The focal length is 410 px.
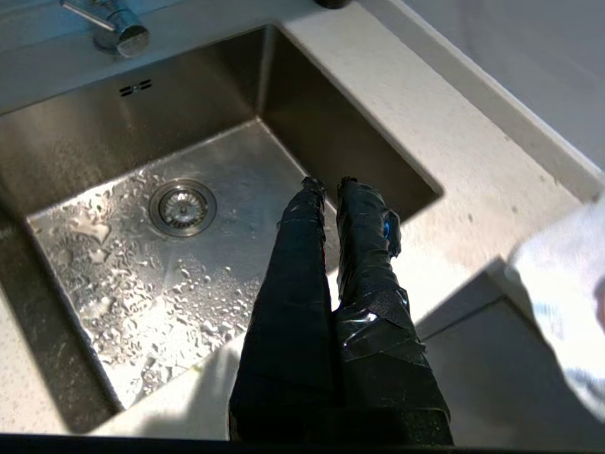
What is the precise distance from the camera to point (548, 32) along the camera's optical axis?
536 millimetres

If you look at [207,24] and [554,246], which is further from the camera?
[207,24]

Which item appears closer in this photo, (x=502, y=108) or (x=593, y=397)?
(x=593, y=397)

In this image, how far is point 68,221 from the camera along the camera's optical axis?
2.135ft

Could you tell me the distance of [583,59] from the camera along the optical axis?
1.710 ft

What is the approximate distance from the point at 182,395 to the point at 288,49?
1.787 feet

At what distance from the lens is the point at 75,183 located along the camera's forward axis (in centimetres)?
65.1

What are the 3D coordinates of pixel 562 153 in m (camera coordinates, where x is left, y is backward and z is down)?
(-0.353, -0.580, -0.100)

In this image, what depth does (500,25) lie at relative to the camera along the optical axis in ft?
1.892

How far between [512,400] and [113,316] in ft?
2.092

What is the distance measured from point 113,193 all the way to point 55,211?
9.4cm

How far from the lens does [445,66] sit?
25.77 inches

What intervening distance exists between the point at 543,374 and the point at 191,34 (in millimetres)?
709

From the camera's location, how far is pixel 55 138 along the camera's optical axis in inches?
22.36

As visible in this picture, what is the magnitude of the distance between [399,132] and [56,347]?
517 millimetres

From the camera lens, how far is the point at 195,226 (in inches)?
27.39

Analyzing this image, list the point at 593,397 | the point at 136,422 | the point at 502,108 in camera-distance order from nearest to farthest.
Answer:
the point at 136,422 → the point at 593,397 → the point at 502,108

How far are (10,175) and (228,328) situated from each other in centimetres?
38.5

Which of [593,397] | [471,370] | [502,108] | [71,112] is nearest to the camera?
[593,397]

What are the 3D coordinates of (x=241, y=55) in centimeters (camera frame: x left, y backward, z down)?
(10.3, -68.0, -28.4)

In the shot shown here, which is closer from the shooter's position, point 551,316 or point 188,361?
point 551,316

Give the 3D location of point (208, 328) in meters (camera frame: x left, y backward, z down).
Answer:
(0.146, -0.621, 0.155)

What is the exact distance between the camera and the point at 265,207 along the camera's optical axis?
2.418 feet
